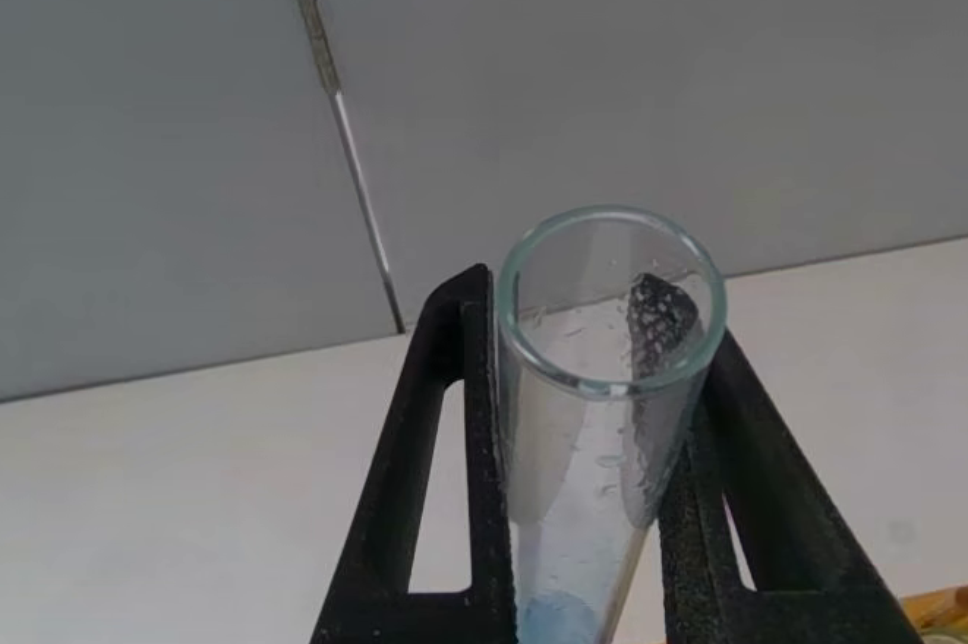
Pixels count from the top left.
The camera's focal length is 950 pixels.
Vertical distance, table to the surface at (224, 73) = 17.2 cm
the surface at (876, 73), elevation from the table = 12.4 cm
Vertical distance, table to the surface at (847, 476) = 0.0 cm
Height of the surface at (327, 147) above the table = 13.3 cm
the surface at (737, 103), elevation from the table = 12.0 cm
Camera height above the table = 37.0 cm
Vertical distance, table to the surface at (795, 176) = 7.2 cm
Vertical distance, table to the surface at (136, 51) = 18.6 cm
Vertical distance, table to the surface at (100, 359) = 2.4 cm
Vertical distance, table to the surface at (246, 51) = 17.9 cm
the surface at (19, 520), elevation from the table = 0.0 cm
